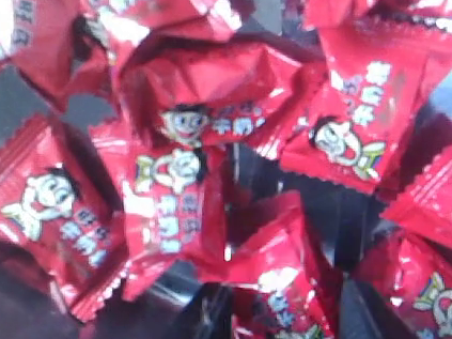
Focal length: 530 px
The Euclidean distance from the gripper fingertips to the red candy at (439, 304) is 35mm.
